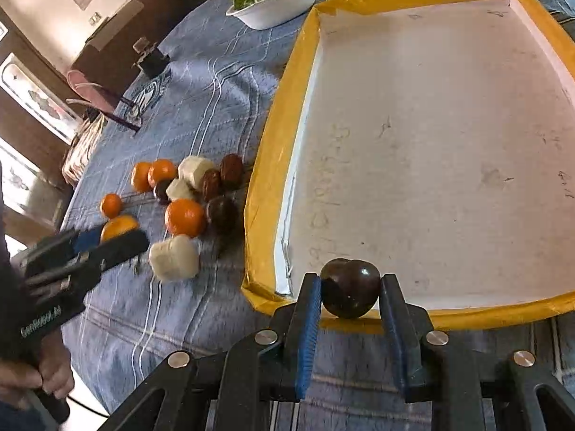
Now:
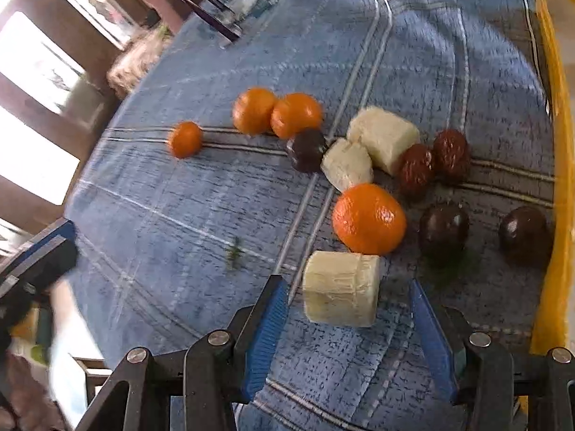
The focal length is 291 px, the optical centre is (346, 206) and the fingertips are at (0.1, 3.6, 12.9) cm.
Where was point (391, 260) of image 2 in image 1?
[203, 240]
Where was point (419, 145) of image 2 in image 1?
[211, 169]
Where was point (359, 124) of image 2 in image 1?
[181, 168]
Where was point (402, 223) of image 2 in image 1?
[200, 216]
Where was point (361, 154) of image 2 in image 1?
[181, 184]
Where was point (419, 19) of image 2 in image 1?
[232, 84]
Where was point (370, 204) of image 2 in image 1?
[178, 208]
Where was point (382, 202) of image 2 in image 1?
[184, 205]
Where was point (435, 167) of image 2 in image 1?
[219, 180]
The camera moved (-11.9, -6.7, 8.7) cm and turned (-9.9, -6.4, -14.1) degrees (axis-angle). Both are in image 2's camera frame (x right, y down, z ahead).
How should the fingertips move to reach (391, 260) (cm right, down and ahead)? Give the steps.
In image 1: (203, 240)
Lens distortion: too large to triangulate
Depth ≈ 15.1 cm
Right of the camera = (x - centre x) * depth / focal length = (391 - 346) * 15.1 / 291 = 2.3 cm
Down from the camera = (y - centre y) * depth / focal length = (260 - 206) * 15.1 / 291 = 2.8 cm
From the fingertips = (right, down, depth) - fingertips = (2.3, 2.8, 15.1) - (0.1, 3.6, 12.9) = (2.2, -0.8, 2.2) cm
Would closing now pinch that exact spot? no
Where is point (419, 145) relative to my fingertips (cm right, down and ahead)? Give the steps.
In image 1: (211, 169)
Lens distortion: too large to triangulate
Depth ≈ 15.2 cm
Right of the camera = (x - centre x) * depth / focal length = (419 - 346) * 15.2 / 291 = 3.8 cm
Down from the camera = (y - centre y) * depth / focal length = (145 - 206) * 15.2 / 291 = -3.2 cm
From the fingertips = (right, down, depth) - fingertips = (3.8, -3.2, 15.2) - (0.1, 3.6, 12.9) = (3.7, -6.8, 2.3) cm
Would closing now pinch that exact spot? no
